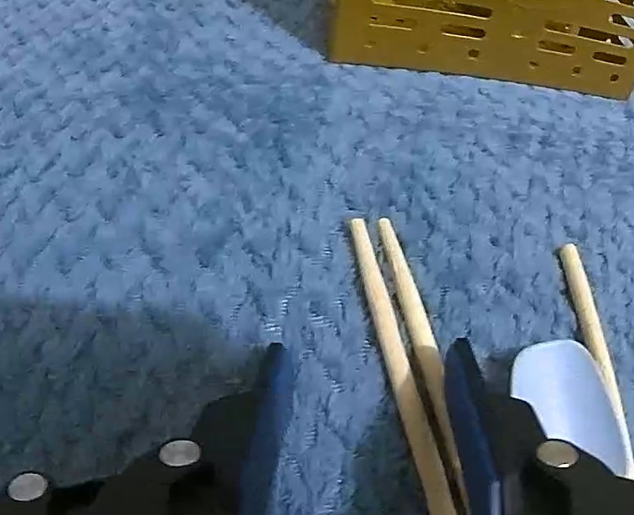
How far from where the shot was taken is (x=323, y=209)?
0.161 meters

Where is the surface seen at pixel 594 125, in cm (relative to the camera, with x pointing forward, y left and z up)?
(20.1, -12.3, 5.8)

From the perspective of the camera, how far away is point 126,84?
19.0 cm

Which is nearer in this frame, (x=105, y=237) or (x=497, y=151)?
(x=105, y=237)

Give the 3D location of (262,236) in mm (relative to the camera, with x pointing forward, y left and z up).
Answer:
(154, 16, 6)

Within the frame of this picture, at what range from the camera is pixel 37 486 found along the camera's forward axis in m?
0.068

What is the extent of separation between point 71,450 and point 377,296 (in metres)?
0.092

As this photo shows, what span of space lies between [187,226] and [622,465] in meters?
0.141

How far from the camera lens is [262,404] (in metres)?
0.095

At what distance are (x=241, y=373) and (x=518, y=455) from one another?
74 millimetres

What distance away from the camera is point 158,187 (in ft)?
0.529

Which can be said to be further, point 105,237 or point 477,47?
point 477,47

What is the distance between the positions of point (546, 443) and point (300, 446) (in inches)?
2.45

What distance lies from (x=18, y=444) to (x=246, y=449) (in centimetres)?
7.5

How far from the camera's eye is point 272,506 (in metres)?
0.112

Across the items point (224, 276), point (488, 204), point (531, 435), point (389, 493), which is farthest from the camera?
point (488, 204)

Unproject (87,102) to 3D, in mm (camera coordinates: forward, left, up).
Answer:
(182, 91, 59)

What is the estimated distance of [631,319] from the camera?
0.477 ft

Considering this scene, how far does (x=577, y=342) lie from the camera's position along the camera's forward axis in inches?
4.98

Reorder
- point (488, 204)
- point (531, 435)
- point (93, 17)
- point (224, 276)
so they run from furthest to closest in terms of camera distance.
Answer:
1. point (93, 17)
2. point (488, 204)
3. point (224, 276)
4. point (531, 435)

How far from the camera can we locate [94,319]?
0.134m

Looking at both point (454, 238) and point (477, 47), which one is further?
point (477, 47)

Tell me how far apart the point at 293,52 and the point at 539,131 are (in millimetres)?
109
